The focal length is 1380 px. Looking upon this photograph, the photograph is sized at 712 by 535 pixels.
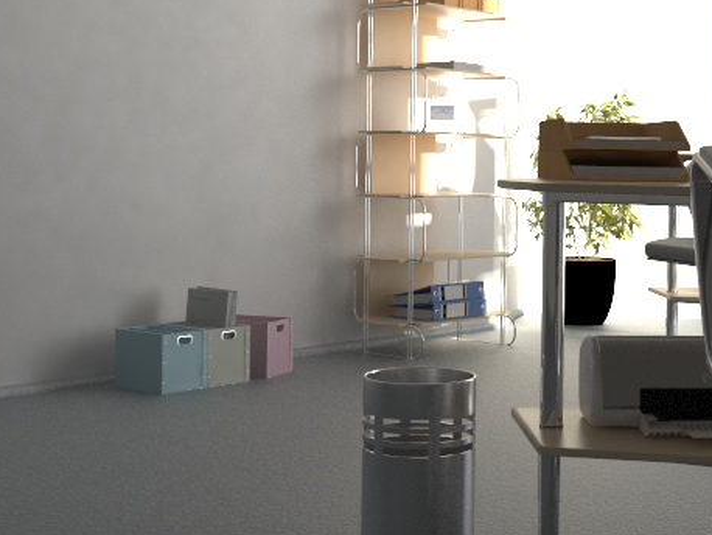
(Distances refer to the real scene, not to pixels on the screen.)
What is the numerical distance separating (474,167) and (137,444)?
278 centimetres

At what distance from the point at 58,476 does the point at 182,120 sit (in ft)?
6.15

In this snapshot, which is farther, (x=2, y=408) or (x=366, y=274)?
(x=366, y=274)

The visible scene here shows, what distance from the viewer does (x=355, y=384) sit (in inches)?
188

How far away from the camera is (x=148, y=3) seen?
487cm

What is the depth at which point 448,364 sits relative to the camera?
5.23 m

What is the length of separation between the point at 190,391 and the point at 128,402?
0.85 ft

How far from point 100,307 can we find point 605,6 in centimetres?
328

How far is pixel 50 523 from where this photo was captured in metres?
3.01

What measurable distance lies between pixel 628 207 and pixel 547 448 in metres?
4.72

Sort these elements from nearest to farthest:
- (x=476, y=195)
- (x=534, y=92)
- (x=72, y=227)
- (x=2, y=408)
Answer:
(x=2, y=408), (x=72, y=227), (x=476, y=195), (x=534, y=92)

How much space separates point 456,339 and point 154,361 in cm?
172

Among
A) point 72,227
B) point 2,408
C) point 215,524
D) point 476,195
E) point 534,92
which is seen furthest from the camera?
point 534,92

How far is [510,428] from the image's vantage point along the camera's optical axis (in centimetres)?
398

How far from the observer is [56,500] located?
3.21m

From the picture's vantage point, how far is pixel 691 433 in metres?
2.37

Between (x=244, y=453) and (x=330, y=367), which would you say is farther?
(x=330, y=367)

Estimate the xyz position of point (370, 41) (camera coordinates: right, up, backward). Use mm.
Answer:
(57, 901, -5481)

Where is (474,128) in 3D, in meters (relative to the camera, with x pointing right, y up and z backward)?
(0.53, 0.63, -6.17)

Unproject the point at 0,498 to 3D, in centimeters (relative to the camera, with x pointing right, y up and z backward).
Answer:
(-78, -51, -323)

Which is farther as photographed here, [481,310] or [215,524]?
[481,310]

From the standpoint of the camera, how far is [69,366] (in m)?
4.75

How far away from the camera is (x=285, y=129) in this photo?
5358mm
